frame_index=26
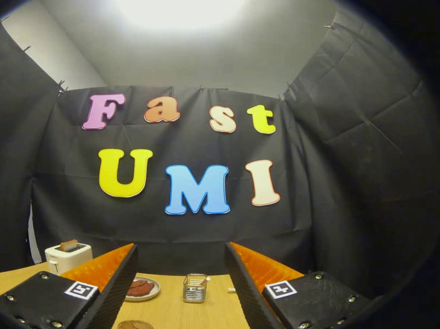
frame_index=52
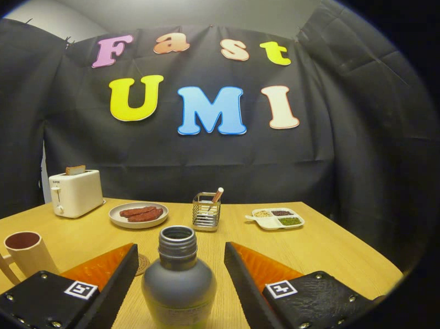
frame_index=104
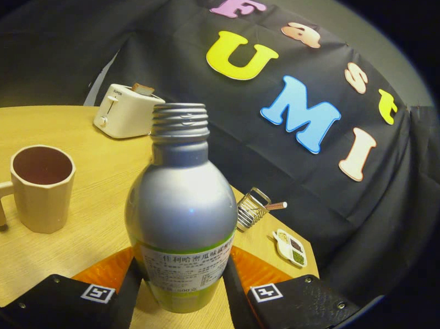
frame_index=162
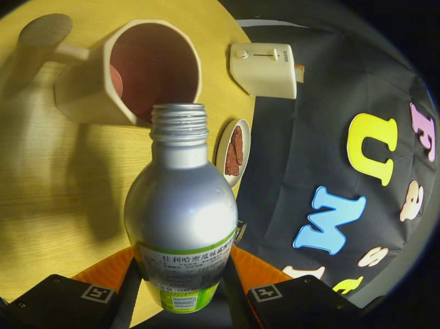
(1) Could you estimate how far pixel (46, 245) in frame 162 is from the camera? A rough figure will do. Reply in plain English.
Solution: I'd say 11 centimetres.
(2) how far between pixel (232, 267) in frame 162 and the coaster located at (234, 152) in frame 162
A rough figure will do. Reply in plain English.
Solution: ~43 centimetres
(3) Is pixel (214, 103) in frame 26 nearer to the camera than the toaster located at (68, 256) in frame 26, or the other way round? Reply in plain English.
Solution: Looks like the toaster located at (68, 256) in frame 26.
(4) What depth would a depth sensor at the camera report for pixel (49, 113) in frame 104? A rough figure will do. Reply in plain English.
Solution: Approximately 41 centimetres.
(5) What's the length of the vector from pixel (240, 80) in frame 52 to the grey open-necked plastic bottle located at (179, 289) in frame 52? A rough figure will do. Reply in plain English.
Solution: The distance is about 97 centimetres.
